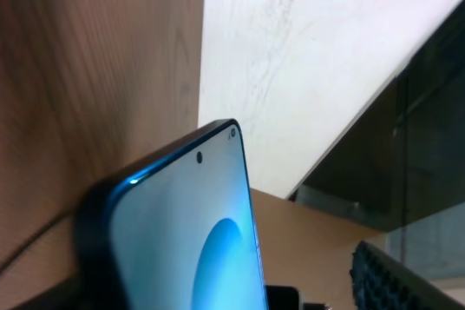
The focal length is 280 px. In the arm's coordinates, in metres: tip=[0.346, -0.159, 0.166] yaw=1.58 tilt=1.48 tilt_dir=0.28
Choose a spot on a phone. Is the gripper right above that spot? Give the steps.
Phone: at (167, 247)
Going straight down, the gripper lands at: (226, 248)
Gap right in the image ≈ 0.011 m (measured parallel to the ground, though from here the point appears left of the landing spot)
Gap up in the image ≈ 0.029 m
Image right, in the arm's axes = (cos(yaw), sin(yaw)) = (cos(1.58), sin(1.58)) = (-0.009, 1.000)
Image up, in the arm's axes = (-sin(yaw), cos(yaw)) = (-1.000, -0.009)
Move = gap right · image right + gap up · image up = 0.011 · (-0.009, 1.000) + 0.029 · (-1.000, -0.009) = (-0.029, 0.011) m
Goal = tip + move = (0.346, -0.159) + (-0.029, 0.011) = (0.317, -0.148) m
Distance to move = √((-0.029)² + 0.011²) = 0.031 m
Lined up (within 0.02 m)? 0.031 ≥ 0.02, so no
